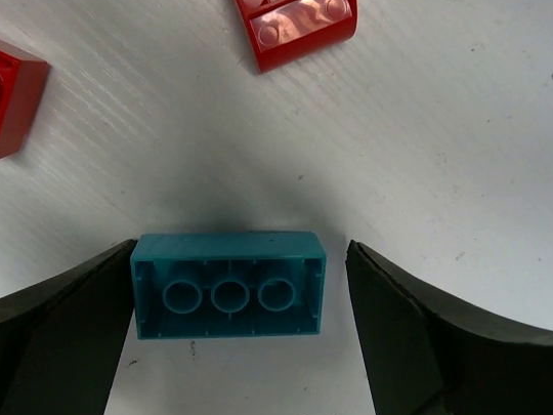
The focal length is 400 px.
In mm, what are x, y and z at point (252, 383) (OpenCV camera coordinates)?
(-11, 77, 176)

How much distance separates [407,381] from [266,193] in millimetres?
79

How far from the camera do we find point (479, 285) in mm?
173

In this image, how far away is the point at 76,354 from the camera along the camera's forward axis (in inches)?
3.72

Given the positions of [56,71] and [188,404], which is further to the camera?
[188,404]

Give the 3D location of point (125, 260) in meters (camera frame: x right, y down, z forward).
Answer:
(-0.049, 0.017, 0.127)

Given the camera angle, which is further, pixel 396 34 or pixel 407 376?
pixel 396 34

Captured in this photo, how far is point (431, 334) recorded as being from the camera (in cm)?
7.8

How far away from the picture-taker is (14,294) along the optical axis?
0.295ft

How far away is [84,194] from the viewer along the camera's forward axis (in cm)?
13.9

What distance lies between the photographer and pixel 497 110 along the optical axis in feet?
0.49

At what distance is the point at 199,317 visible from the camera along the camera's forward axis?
135 millimetres

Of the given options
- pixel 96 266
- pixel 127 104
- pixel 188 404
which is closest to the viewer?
pixel 96 266

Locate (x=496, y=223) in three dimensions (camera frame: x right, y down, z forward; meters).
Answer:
(0.088, 0.007, 0.164)

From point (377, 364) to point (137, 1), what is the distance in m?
0.13

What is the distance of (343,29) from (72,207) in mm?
109

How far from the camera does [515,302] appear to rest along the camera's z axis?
0.18m

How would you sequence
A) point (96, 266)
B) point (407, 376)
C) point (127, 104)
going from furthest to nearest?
point (127, 104), point (96, 266), point (407, 376)

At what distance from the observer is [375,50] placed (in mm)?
136

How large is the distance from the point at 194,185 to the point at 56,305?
68mm

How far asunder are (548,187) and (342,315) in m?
0.10

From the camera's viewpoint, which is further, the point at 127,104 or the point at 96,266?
the point at 127,104

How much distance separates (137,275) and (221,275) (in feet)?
0.09
